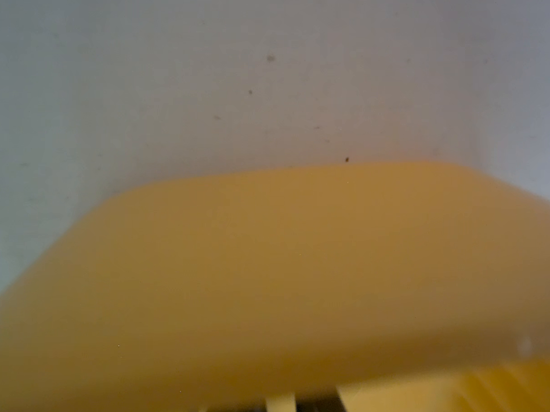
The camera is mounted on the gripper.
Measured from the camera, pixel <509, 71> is 8 cm away.
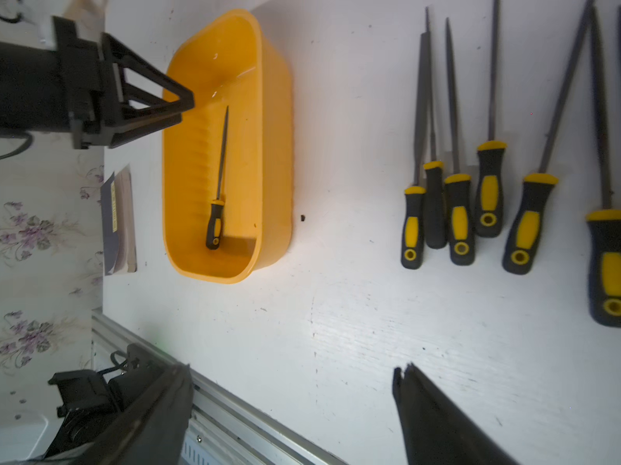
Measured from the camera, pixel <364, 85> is 24 cm away.
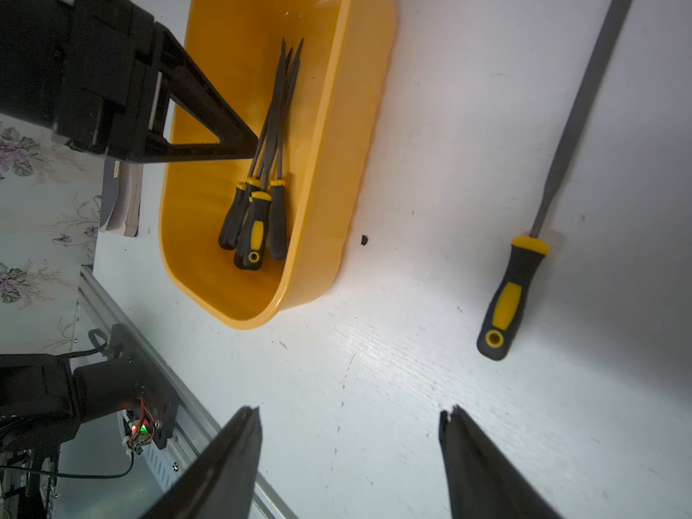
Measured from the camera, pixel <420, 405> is 18 cm away.
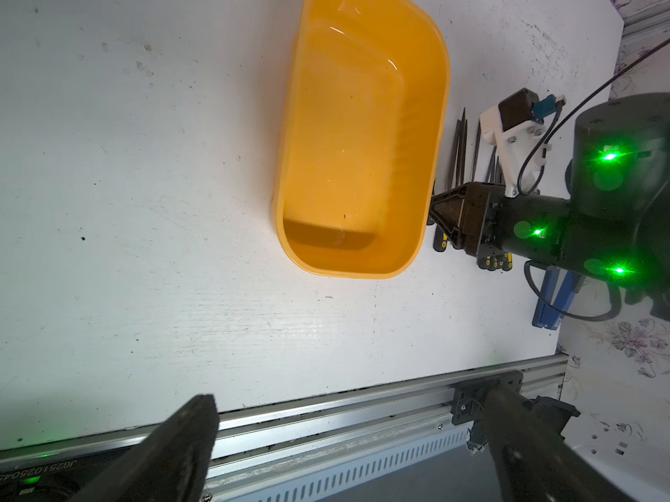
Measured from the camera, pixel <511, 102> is 26 cm away.
